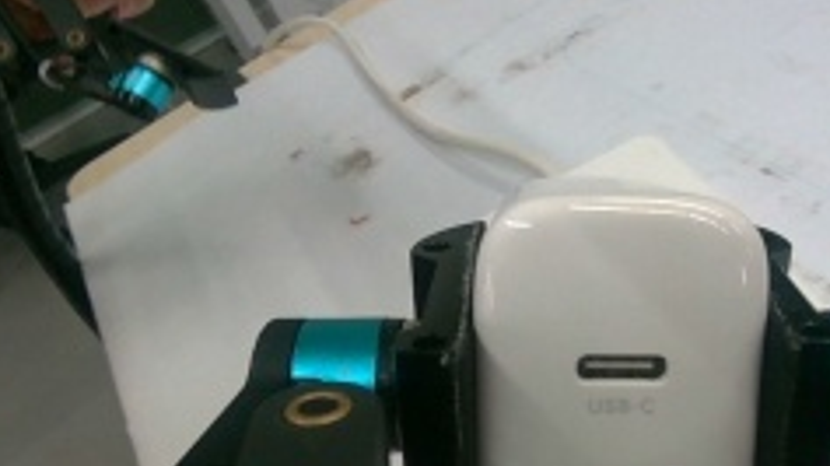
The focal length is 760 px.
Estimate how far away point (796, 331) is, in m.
0.085
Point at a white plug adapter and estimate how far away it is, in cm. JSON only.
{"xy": [621, 268], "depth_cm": 8.7}
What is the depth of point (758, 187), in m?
0.328
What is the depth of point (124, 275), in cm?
44.4
